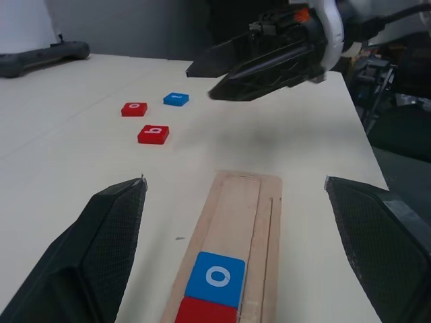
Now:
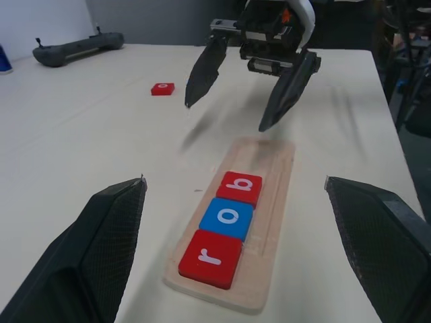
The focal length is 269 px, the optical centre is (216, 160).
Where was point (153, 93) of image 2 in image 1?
[123, 114]
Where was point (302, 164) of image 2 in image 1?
[289, 202]
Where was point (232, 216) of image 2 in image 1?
[223, 276]
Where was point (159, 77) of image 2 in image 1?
[131, 95]
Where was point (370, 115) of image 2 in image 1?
[350, 143]
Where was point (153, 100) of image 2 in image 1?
[124, 122]
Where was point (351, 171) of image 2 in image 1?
hidden
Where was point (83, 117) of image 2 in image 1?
[43, 142]
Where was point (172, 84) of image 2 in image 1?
[145, 104]
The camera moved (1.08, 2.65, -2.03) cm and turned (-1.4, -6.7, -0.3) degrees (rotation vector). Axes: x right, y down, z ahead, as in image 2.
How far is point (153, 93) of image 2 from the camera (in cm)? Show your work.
Match in image 1: (123, 114)
Lens distortion: small
Without the rotation = (123, 114) rotated by (1.4, 6.7, 0.3) degrees = (157, 108)
Shift in y = 108 - 93 = 15 px
Pixels from centre = 108 - 160 = -52 px
Depth = (focal length · move down - pixels from centre · move ahead) / shift = (269 · 2.65 - (-52) · (-2.03)) / 15 = (712.85 - 105.56) / 15 = 607.29 / 15 = 40.5 cm
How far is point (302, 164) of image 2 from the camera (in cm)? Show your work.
Match in image 1: (289, 202)
Lens distortion: small
Without the rotation = (289, 202) rotated by (1.4, 6.7, 0.3) degrees = (323, 197)
Shift in y = 197 - 164 = 33 px
Pixels from centre = 197 - 160 = 37 px
Depth = (focal length · move down - pixels from centre · move ahead) / shift = (269 · 2.65 - 37 · (-2.03)) / 33 = (712.85 - (-75.11)) / 33 = 787.96 / 33 = 23.9 cm
